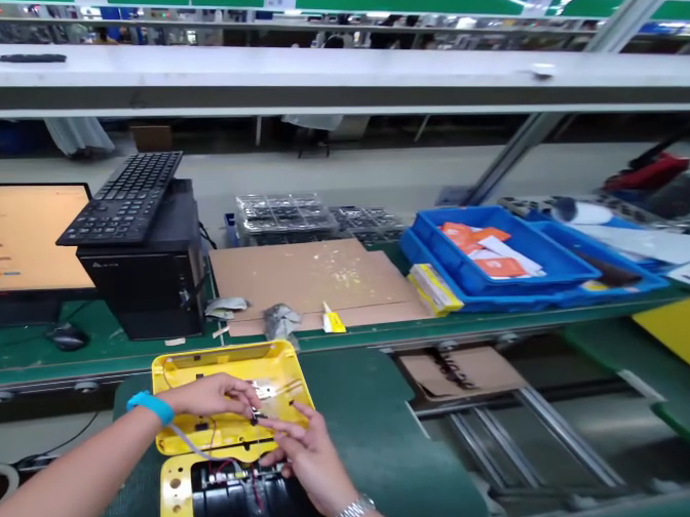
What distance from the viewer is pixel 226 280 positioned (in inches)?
32.17

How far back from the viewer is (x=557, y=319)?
3.260 ft

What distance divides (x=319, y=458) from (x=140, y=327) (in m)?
0.465

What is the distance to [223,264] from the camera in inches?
34.18

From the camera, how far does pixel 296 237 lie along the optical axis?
63.60 inches

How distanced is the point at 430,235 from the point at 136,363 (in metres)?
0.867

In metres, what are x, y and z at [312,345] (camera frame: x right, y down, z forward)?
(-0.074, 0.266, 0.741)

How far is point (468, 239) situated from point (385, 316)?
395mm

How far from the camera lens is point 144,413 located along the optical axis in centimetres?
31.2

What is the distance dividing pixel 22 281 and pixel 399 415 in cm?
87.4

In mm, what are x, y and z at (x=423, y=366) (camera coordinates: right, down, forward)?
(211, 416, 1017)

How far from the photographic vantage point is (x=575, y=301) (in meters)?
1.042

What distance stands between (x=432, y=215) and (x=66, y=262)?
0.949 m

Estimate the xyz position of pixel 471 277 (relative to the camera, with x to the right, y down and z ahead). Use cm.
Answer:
(27.8, 6.3, 88.9)

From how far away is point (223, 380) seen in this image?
42.5cm

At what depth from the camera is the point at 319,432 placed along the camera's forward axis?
1.340ft

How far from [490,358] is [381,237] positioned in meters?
0.865

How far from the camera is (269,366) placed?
627mm
